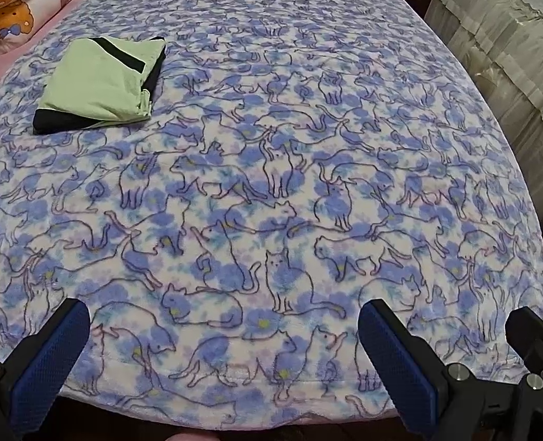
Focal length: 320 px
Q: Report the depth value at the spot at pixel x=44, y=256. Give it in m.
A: 0.399
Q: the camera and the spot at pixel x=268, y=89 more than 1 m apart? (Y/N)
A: N
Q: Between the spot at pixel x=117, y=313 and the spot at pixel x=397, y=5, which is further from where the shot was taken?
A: spot at pixel x=397, y=5
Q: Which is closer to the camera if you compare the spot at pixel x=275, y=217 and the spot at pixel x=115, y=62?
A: spot at pixel x=275, y=217
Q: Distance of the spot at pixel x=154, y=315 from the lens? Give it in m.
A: 0.395
